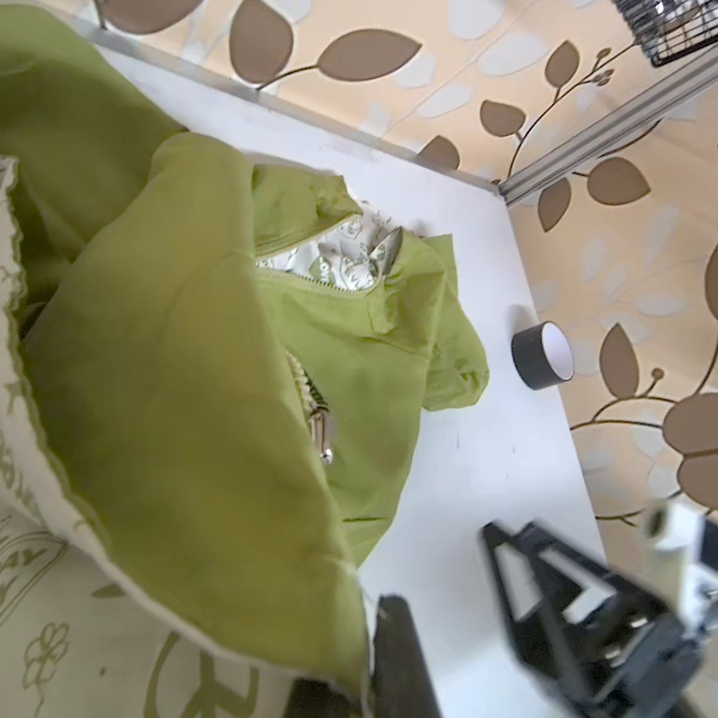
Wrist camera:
From the image, the width of the black tape roll is estimated at 3.3 inches.
Along the camera's viewing axis, the black tape roll is 27.9 inches out.
